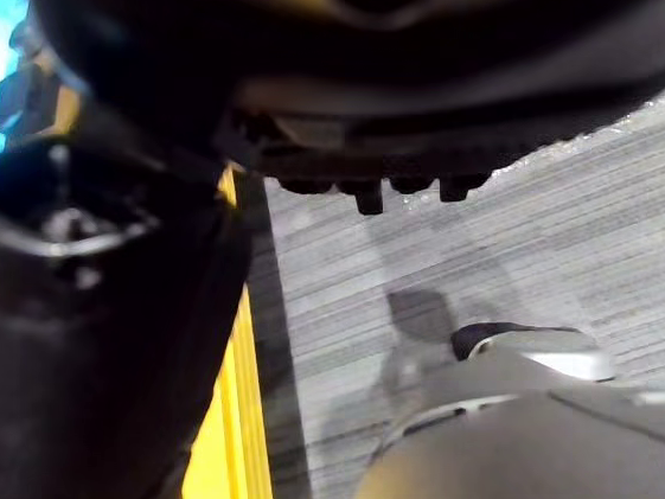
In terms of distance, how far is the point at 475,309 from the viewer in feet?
2.017

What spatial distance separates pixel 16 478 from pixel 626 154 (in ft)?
2.549

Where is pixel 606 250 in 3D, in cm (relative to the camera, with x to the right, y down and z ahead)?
(44.2, 0.2, 56.1)

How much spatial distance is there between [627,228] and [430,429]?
62.0cm

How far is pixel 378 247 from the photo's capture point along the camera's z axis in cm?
70.9

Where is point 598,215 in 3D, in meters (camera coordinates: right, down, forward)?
(0.440, -0.057, 0.576)

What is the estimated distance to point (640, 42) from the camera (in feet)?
0.148

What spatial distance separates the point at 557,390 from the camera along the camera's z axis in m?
0.140

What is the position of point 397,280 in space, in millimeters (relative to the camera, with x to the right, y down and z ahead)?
(124, 60, 680)

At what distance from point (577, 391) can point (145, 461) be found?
0.524 feet

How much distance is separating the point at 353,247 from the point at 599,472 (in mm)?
643

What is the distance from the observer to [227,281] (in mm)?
69

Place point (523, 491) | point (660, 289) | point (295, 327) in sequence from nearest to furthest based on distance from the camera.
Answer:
point (523, 491), point (660, 289), point (295, 327)

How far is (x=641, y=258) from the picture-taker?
54.1cm

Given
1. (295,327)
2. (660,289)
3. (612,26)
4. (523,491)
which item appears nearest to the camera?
(612,26)

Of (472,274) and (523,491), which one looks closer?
(523,491)

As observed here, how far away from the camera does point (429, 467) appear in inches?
4.47

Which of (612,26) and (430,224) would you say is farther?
(430,224)

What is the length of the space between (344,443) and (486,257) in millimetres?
420

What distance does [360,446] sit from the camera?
63.5 cm

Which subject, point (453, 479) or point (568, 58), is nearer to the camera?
point (568, 58)

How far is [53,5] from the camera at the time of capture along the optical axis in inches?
1.58

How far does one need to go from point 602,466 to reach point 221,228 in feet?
0.373
